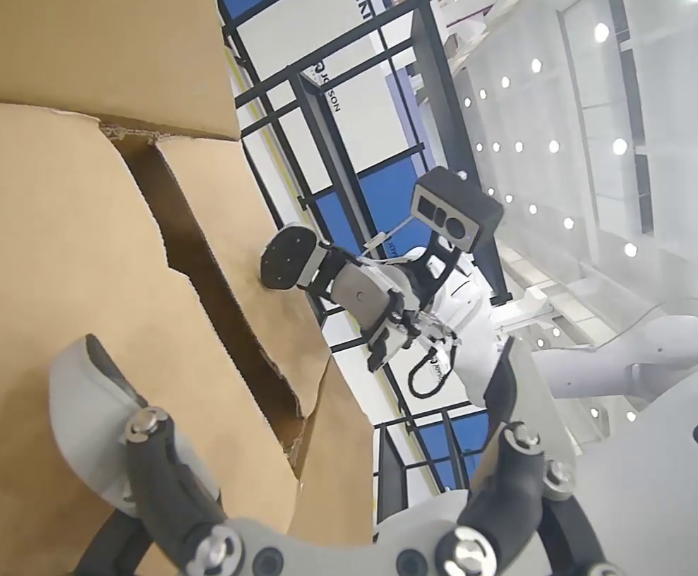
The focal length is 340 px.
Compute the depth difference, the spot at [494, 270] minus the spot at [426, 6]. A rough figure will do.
23 centimetres.
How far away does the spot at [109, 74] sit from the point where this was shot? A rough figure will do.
16 centimetres.
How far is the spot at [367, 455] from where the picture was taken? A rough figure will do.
34 centimetres.
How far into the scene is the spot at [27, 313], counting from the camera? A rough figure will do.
9 centimetres.
